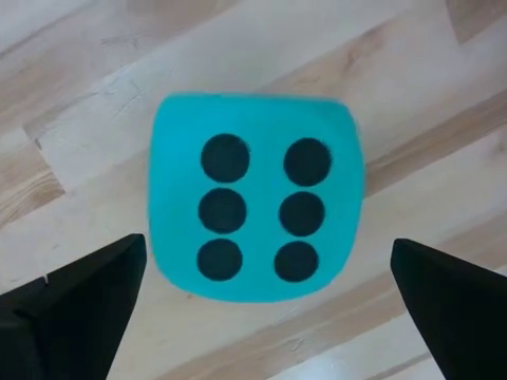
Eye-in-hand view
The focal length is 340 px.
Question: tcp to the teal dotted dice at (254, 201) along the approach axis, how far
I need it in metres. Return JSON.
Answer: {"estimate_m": 0.017}

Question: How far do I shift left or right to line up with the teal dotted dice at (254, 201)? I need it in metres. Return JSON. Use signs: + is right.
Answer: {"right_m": -0.005}

